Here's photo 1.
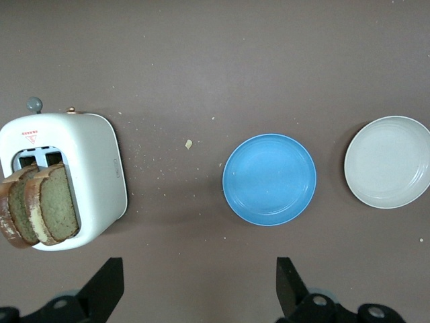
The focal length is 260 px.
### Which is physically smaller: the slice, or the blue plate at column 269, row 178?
the slice

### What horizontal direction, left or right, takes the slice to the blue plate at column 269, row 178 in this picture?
right

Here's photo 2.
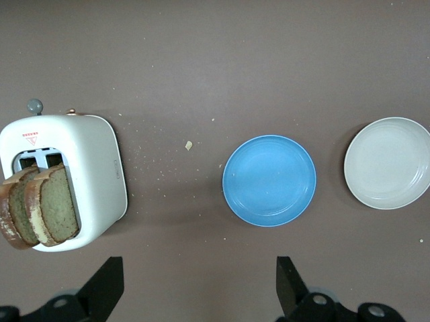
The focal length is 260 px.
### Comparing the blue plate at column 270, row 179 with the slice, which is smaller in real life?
the slice

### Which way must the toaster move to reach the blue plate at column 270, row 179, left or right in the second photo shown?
right

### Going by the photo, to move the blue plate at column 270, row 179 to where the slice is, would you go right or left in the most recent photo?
left

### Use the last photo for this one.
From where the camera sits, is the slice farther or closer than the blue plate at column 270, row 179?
closer

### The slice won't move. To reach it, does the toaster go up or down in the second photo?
down

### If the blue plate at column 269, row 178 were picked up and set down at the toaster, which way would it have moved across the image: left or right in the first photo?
left

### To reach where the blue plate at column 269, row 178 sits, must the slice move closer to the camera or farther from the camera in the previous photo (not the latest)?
farther

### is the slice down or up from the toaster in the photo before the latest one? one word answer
down

